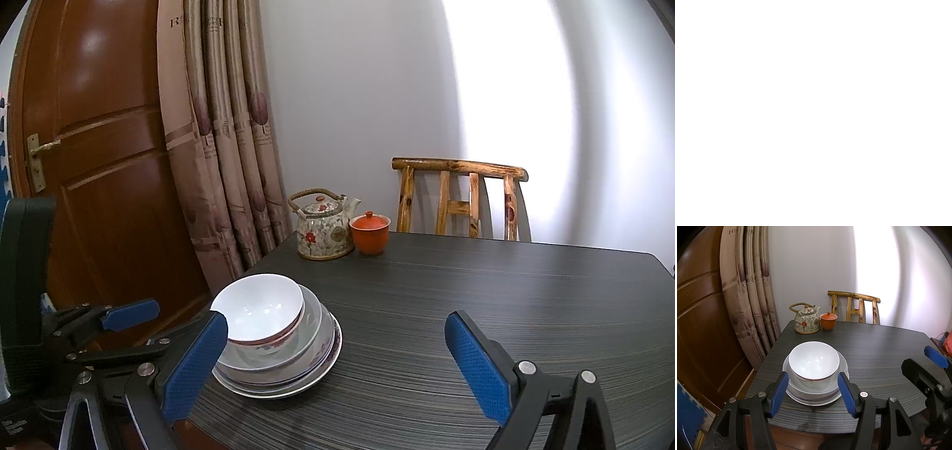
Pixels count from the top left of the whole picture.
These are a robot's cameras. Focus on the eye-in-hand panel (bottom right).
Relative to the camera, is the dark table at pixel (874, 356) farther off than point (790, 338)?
no
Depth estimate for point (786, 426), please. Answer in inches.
About 7.3 in.
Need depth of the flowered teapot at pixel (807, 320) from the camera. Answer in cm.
About 47.7 cm.
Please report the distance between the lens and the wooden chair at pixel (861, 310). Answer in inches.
The depth is 26.9 in.
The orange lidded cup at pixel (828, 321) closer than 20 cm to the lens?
no
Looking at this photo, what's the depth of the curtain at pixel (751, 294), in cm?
Maybe 59.1 cm.
